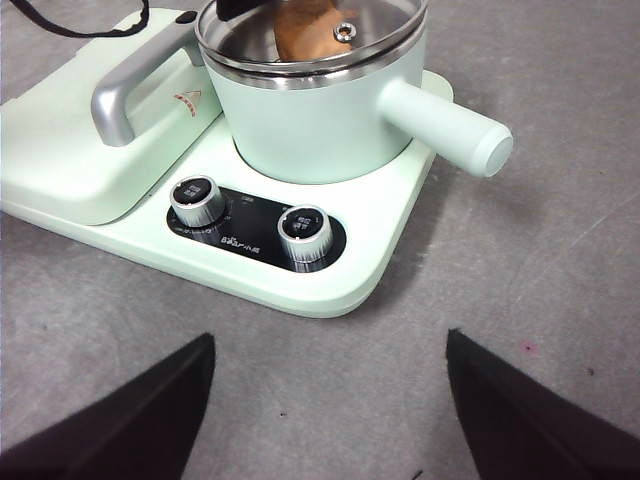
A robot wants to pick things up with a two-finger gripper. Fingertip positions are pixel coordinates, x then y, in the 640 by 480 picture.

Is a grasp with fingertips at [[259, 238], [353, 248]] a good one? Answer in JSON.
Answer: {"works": true}

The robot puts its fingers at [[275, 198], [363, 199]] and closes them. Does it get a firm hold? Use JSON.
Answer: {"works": false, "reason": "misses"}

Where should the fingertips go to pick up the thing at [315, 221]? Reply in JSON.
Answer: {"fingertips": [[266, 248], [347, 230]]}

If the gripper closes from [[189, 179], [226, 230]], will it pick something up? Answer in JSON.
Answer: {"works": true}

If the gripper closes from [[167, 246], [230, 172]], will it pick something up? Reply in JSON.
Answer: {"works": false, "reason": "blocked"}

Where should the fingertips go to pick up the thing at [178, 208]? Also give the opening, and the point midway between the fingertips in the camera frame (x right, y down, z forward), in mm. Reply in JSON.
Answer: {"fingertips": [[168, 229], [227, 186]], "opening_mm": 53, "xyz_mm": [-92, -22, 322]}

